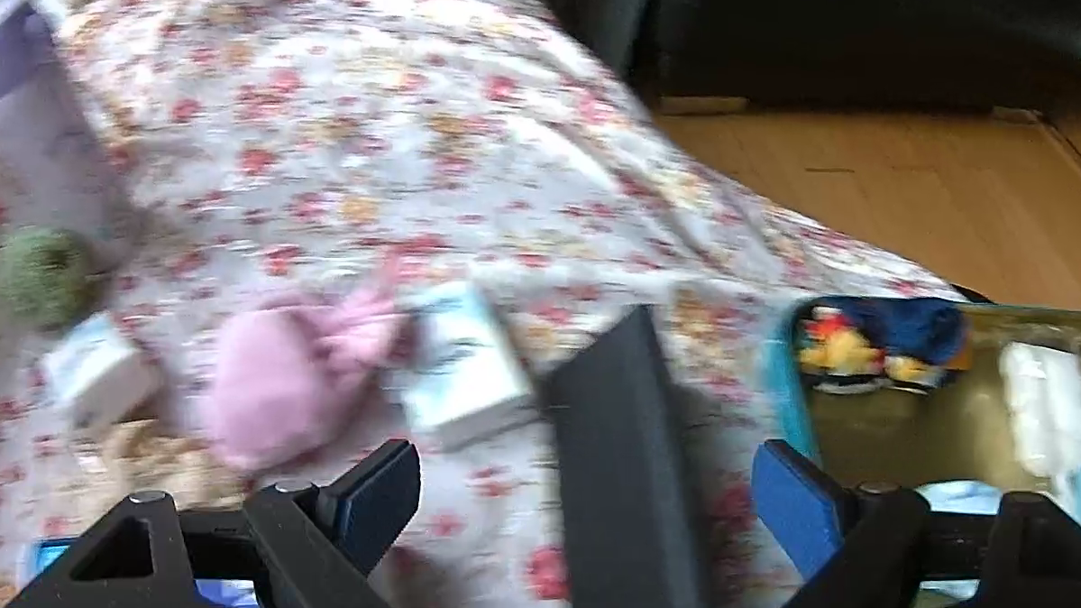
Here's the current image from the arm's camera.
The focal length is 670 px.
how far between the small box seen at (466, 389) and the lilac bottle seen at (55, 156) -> 11.0 inches
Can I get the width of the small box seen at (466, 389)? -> 2.1 inches
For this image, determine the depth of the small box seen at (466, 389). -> 11.3 inches
